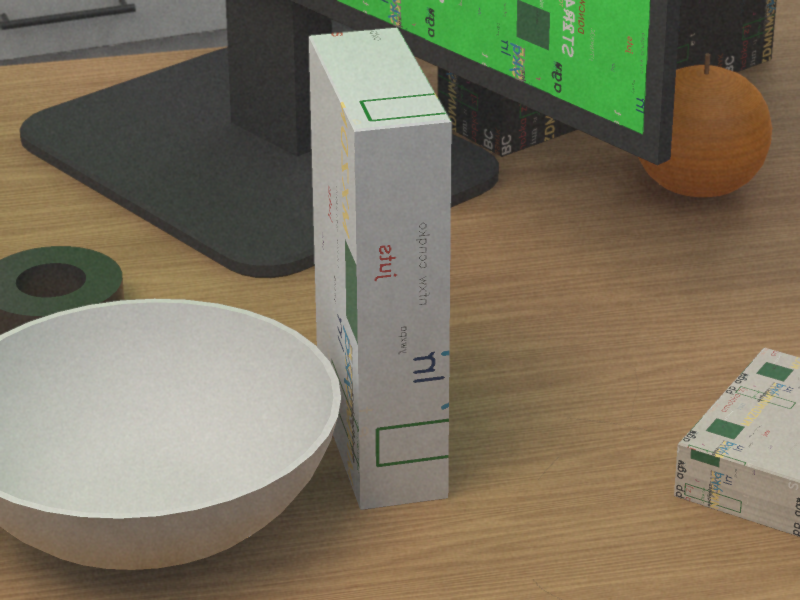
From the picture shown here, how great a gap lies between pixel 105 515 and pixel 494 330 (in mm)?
269

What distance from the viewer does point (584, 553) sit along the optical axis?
873 mm

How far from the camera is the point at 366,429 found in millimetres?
879

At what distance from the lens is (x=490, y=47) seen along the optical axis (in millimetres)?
992

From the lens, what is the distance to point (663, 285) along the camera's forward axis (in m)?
1.055

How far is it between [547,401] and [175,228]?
22.6 cm

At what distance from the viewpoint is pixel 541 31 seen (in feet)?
3.160

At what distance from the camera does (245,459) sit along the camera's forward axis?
0.916 meters

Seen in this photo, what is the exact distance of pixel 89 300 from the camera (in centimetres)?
100.7

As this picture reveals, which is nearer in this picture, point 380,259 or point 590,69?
point 380,259

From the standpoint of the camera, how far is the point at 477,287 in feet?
3.459

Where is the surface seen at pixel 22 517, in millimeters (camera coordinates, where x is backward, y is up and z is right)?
(-817, -79, -137)

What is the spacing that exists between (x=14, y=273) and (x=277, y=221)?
0.444 ft

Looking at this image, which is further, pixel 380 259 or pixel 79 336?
pixel 79 336

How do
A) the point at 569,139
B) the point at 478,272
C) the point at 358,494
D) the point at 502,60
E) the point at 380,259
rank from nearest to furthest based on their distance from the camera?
1. the point at 380,259
2. the point at 358,494
3. the point at 502,60
4. the point at 478,272
5. the point at 569,139

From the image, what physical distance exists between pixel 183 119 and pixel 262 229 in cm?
13.3

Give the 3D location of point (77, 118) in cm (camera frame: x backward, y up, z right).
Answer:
(-119.3, 9.7, -17.2)
